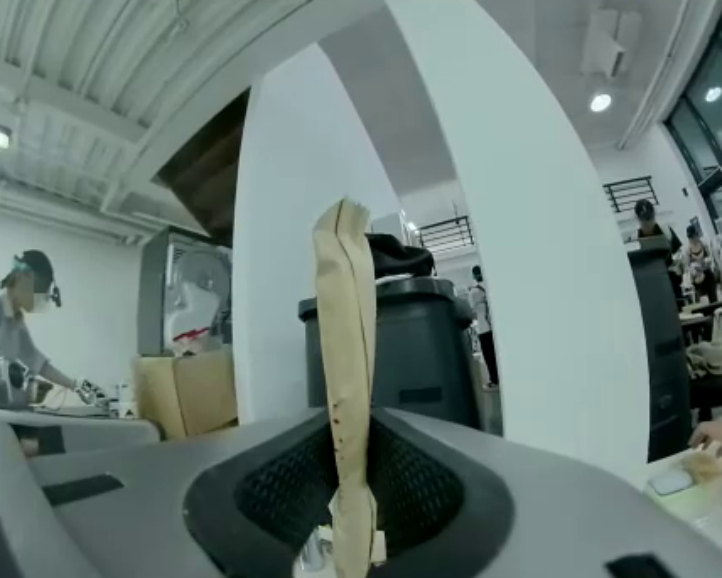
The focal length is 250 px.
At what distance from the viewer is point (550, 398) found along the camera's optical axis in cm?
26.9

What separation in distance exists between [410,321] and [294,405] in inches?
23.85

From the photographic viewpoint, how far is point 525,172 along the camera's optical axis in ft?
1.031

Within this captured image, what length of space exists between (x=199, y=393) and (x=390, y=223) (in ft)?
5.929

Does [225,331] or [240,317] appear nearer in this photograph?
[240,317]

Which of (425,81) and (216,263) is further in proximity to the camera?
(216,263)

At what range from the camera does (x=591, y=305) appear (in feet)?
0.854

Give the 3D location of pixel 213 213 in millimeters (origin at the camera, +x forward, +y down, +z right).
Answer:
(2166, -717, -1412)

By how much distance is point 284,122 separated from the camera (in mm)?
1224

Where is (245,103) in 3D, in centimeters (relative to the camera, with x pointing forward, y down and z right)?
(133.4, -120.1, -75.2)

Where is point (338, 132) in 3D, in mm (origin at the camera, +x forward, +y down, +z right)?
(1925, -1323, -191)

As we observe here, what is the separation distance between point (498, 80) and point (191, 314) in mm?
1803

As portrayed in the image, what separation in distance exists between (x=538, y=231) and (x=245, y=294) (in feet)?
2.871

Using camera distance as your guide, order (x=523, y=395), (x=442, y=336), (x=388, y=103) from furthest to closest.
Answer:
(x=388, y=103)
(x=442, y=336)
(x=523, y=395)

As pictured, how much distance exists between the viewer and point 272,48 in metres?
0.956

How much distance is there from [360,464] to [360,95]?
4.319 meters

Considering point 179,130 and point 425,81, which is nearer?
point 425,81

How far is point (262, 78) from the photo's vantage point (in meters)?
1.102

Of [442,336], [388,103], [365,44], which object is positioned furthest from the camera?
[388,103]

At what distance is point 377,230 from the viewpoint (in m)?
2.131

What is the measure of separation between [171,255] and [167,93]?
3.733ft

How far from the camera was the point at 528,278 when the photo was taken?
0.992ft

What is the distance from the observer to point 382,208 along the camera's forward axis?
8.407ft
